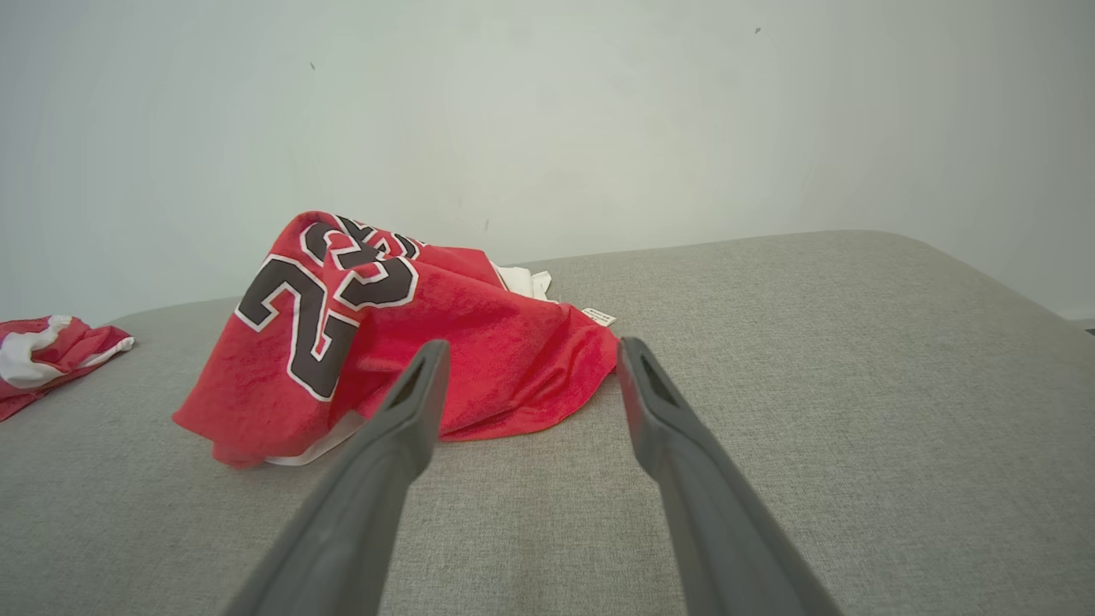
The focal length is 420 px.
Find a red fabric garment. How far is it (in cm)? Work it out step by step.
Location: (374, 287)
Edges: (215, 346), (571, 305)
Span in the image = sqrt((571 - 215)**2 + (346 - 305)**2) = 358 px
True span ~ 19.4 cm
Distance from the camera = focal length * true span / span in the image = 420 * 19.4 / 358 = 22.8 cm
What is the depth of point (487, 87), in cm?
54.2
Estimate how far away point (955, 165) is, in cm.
54.0
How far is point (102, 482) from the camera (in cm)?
26.0
